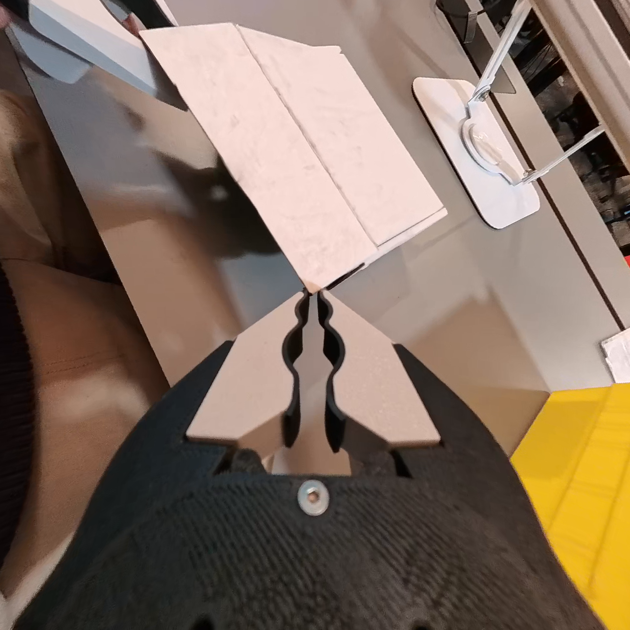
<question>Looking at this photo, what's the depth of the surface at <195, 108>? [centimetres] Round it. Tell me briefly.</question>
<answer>The surface at <195, 108> sits 13 centimetres from the camera.</answer>
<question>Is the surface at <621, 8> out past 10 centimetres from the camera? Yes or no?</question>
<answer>yes</answer>
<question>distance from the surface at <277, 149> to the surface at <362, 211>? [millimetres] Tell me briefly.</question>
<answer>The surface at <277, 149> and the surface at <362, 211> sit about 57 millimetres from each other.</answer>
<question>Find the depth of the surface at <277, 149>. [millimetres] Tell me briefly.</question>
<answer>The distance from the camera to the surface at <277, 149> is 140 millimetres.</answer>
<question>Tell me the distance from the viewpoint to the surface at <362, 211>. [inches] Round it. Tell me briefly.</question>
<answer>The surface at <362, 211> has a depth from the camera of 6 inches.</answer>
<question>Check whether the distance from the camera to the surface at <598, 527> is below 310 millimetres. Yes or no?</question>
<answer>yes</answer>
